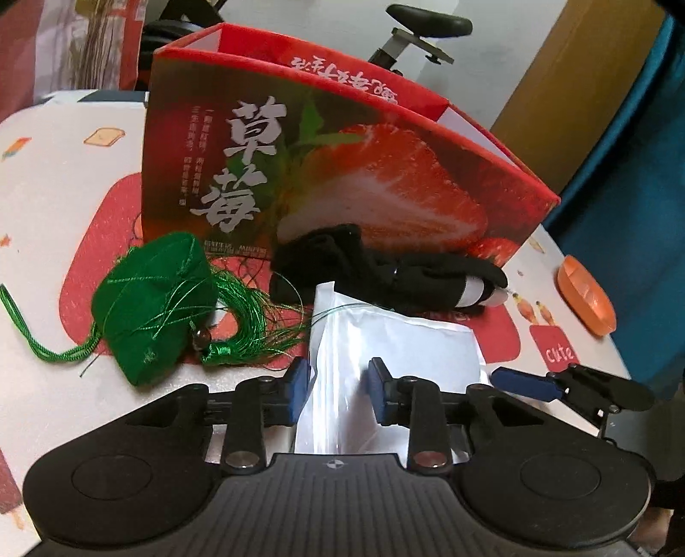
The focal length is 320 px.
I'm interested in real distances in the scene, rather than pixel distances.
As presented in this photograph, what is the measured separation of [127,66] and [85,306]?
0.696 metres

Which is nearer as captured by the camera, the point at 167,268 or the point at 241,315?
the point at 167,268

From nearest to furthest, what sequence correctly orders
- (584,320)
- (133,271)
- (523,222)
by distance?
(133,271) → (523,222) → (584,320)

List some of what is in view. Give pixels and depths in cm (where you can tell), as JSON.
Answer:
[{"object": "cut strawberry", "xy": [343, 172], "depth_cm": 17.6}, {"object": "orange dish", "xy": [587, 304], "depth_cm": 36.5}, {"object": "blue curtain", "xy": [634, 172]}]

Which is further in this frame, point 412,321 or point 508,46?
point 508,46

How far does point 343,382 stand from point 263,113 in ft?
0.472

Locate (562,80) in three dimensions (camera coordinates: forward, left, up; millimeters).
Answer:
(488, -536, 494)

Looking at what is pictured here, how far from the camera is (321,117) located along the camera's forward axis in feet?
0.485

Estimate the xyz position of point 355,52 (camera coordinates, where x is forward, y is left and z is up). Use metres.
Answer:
(0.919, -0.067, 0.849)

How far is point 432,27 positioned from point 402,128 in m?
0.793

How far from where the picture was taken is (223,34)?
0.247m

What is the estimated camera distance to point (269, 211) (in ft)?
0.620

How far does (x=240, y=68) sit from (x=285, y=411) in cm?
14.7

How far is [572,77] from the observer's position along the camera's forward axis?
477mm

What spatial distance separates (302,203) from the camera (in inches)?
7.41

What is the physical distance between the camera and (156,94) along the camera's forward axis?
0.117 metres

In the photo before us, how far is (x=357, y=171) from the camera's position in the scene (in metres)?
0.177

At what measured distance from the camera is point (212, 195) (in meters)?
0.171
